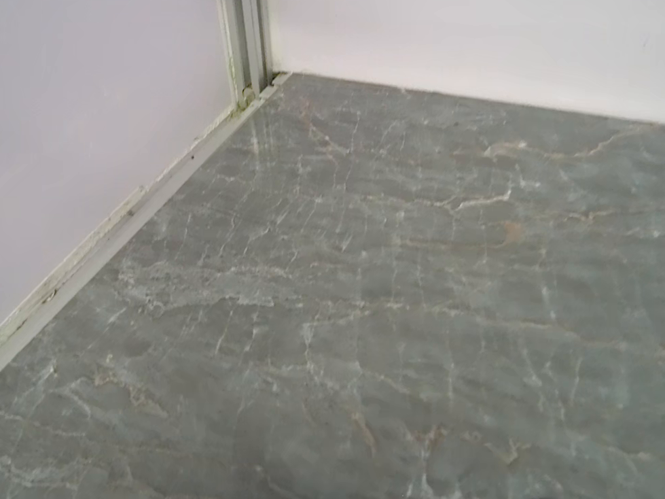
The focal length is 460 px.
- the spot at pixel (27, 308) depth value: 11.3 in
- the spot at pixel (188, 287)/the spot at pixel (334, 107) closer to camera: the spot at pixel (188, 287)
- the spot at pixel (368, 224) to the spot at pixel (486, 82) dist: 8.1 in
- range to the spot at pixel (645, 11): 14.2 in
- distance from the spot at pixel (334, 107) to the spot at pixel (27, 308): 10.9 in
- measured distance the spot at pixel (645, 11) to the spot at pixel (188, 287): 14.5 in
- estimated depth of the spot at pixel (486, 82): 16.5 in
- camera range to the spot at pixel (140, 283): 10.0 in
